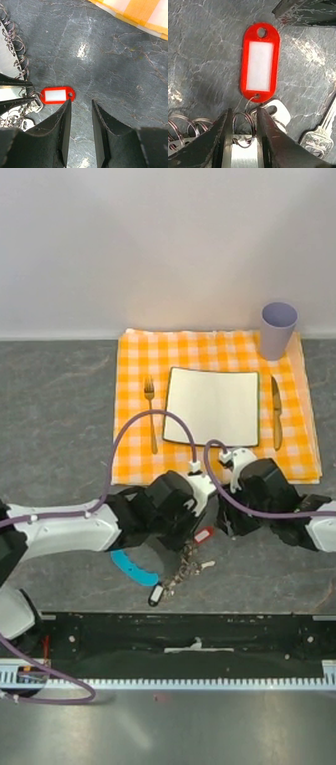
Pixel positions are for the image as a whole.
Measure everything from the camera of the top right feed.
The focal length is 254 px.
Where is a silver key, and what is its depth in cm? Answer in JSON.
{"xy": [324, 126], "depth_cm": 17.4}
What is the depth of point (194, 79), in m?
0.155
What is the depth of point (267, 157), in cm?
10.6
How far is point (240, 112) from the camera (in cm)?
16.3
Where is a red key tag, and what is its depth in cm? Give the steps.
Location: (260, 60)
Endpoints: (257, 102), (262, 22)
Apparent size = sqrt((262 - 257)^2 + (102 - 22)^2) = 80 px
Actual size ≈ 4.9 cm
Distance = focal length * actual size / apparent size = 254 * 4.9 / 80 = 15.6 cm
